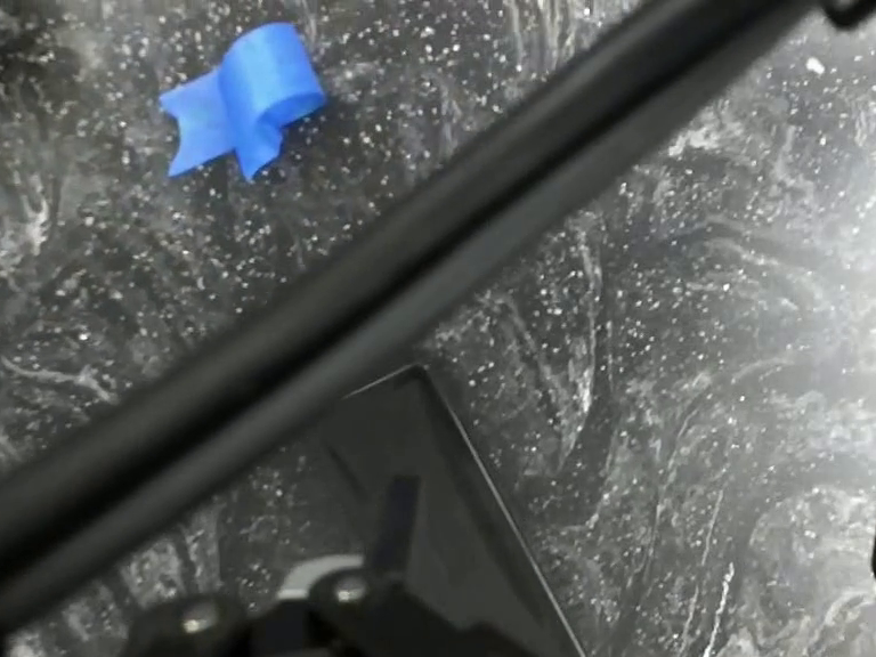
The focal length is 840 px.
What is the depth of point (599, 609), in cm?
31.8
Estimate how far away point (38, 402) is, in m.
0.291
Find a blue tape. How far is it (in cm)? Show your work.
Location: (234, 110)
Endpoints: (211, 72), (275, 158)
Apparent size = √((275 - 211)² + (158 - 72)²) = 107 px
Actual size ≈ 3.3 cm
Distance from the camera = focal length · actual size / apparent size = 840 · 3.3 / 107 = 25.9 cm
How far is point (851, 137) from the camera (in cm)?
28.7
